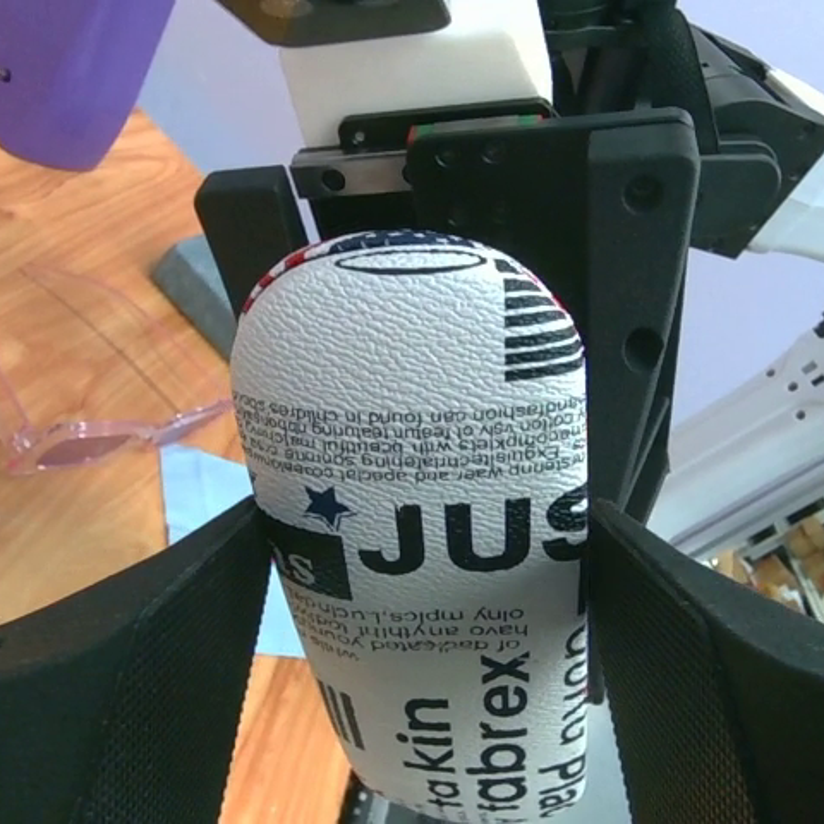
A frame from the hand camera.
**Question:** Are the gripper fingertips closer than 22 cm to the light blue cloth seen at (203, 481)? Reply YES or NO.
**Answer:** NO.

